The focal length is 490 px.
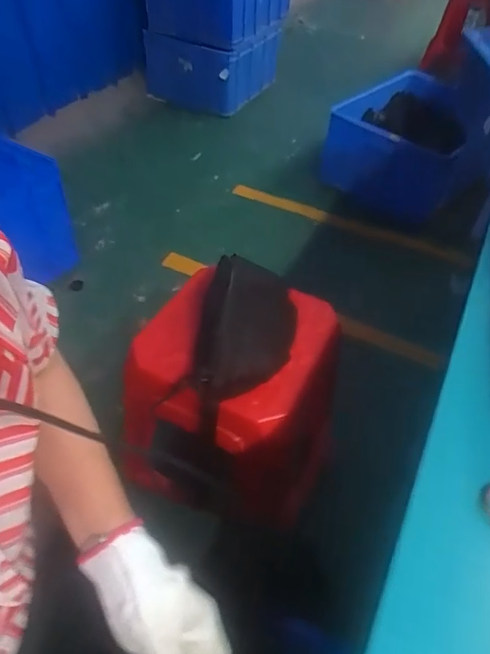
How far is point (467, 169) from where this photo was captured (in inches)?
70.74

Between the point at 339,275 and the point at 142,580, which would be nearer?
the point at 142,580

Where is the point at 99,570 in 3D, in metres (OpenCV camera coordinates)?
(-0.117, 0.195, 0.392)

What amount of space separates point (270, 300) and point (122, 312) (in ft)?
3.147

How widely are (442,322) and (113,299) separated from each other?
1.306 metres

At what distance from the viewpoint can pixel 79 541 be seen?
40.4 centimetres

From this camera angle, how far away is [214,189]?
2257 millimetres

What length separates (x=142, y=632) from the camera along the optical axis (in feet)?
1.188

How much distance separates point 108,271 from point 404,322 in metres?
1.258

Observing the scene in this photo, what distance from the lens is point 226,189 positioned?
2211 millimetres

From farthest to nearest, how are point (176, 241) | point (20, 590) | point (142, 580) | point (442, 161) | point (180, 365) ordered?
point (176, 241)
point (442, 161)
point (180, 365)
point (142, 580)
point (20, 590)

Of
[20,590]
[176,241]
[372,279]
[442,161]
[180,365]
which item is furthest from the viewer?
[176,241]

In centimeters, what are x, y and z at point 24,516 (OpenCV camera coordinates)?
(-14.3, 12.2, 31.6)

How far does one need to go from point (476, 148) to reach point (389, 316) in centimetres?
74.4

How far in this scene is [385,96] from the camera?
8.532 feet

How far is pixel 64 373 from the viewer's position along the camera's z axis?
442mm

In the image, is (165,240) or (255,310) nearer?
(255,310)

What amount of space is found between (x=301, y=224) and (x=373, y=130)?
0.464 m

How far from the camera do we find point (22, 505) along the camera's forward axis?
1.031 feet

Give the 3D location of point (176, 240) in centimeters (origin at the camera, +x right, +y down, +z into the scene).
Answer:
(-32.0, -40.3, 228.0)

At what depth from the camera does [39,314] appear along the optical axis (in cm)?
42.4

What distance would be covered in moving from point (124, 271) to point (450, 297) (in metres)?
1.337

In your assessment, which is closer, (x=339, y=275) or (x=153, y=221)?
(x=339, y=275)
